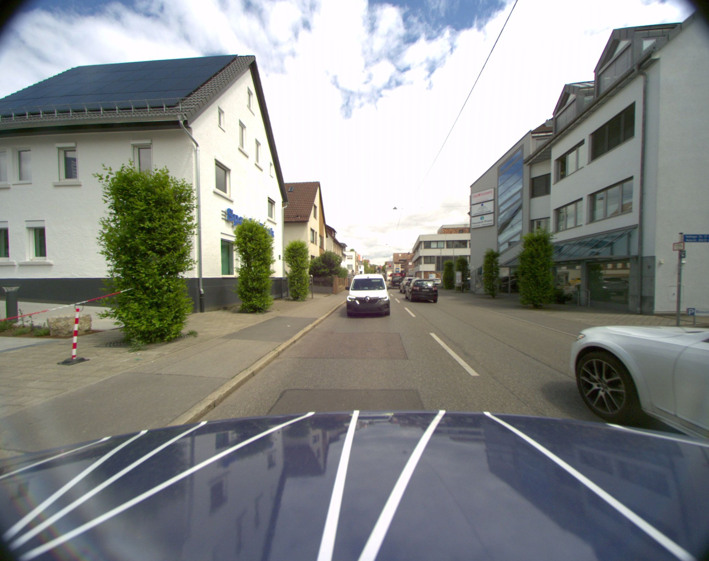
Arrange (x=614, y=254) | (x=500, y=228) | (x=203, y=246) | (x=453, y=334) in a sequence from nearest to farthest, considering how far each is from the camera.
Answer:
(x=453, y=334)
(x=203, y=246)
(x=614, y=254)
(x=500, y=228)

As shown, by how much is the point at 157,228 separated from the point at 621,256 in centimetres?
1754

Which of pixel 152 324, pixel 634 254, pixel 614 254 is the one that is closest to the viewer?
pixel 152 324

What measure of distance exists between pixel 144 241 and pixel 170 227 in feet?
1.80

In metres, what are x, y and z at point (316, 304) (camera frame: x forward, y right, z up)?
(15.24, -2.29, -1.43)

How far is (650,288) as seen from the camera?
405 inches

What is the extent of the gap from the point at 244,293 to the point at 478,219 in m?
20.8

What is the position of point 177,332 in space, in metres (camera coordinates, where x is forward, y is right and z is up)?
(5.59, -3.90, -1.16)

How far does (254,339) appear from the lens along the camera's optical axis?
21.6ft

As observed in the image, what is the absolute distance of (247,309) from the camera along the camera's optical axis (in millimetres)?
9839

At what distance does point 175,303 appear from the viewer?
19.0ft

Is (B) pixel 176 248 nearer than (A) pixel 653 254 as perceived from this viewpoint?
Yes

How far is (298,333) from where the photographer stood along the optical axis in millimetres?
7380

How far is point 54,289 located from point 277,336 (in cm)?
1009

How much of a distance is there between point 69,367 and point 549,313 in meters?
15.9

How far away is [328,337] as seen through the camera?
7.39 meters

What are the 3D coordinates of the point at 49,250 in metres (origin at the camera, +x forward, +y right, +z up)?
(9.95, -11.85, 1.15)

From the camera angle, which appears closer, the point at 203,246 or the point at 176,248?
the point at 176,248

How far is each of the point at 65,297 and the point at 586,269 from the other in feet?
79.9

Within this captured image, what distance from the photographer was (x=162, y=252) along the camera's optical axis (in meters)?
5.26

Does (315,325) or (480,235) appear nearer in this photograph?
(315,325)

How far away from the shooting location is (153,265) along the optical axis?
5.31m

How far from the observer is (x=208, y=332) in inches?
282
